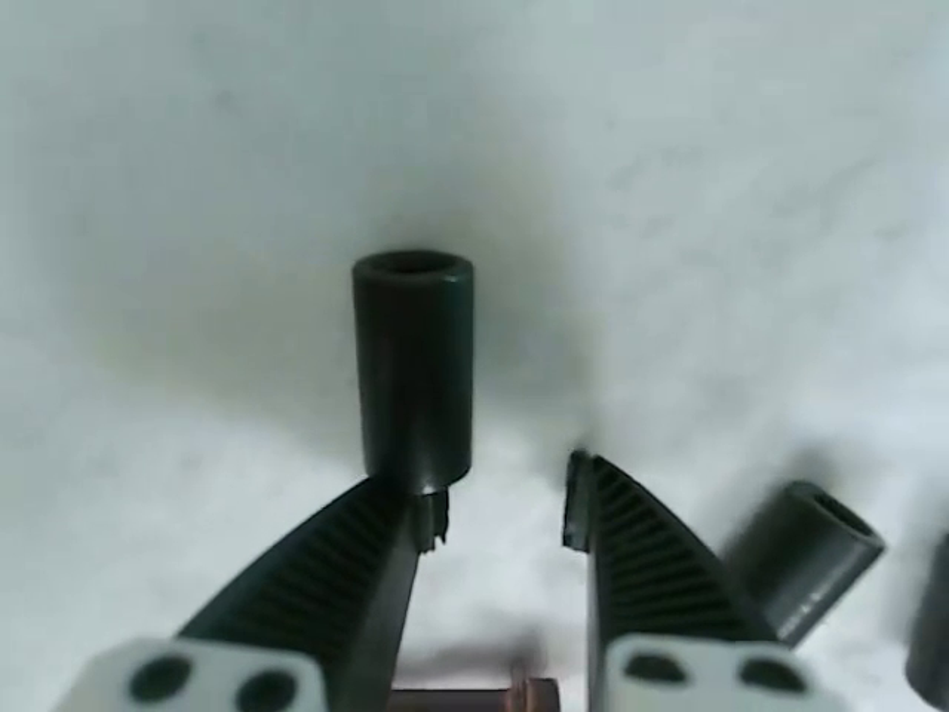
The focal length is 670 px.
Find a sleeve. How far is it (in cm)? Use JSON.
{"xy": [412, 364], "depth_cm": 10.4}
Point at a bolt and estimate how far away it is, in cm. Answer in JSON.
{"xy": [475, 691], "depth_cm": 14.3}
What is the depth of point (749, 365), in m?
0.114
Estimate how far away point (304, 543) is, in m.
0.099
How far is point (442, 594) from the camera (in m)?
0.132
